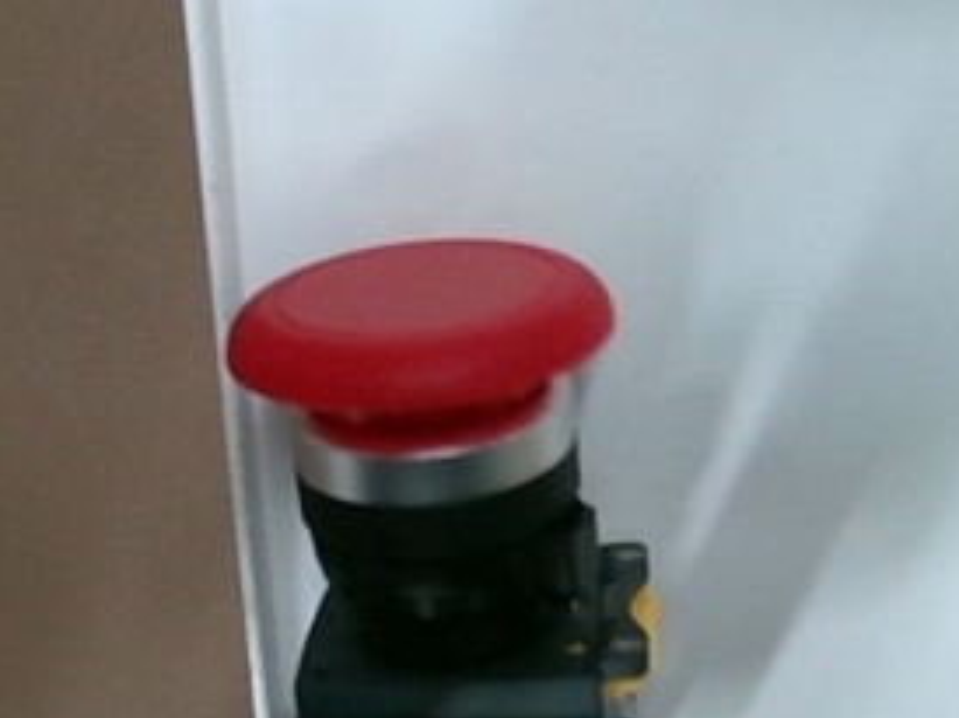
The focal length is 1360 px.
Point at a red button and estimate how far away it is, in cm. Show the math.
Pixel: (407, 341)
Edges: (233, 367), (615, 319)
Apparent size = sqrt((615 - 233)**2 + (367 - 319)**2) = 385 px
True size ~ 4.2 cm
Depth = focal length * true size / apparent size = 1360 * 4.2 / 385 = 14.8 cm
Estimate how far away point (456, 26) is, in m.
0.22
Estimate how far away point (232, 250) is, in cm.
22.8
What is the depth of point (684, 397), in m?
0.23
